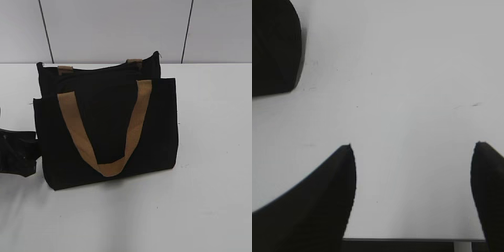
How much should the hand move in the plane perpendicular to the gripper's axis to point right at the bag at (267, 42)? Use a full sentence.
For a straight-on approach to the bag at (267, 42), shift the end effector 187 mm to the left and 6 mm up.
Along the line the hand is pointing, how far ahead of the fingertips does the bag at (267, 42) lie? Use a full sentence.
Depth-wise, along the approach, the bag at (267, 42) lies in front of the fingers by 265 mm.
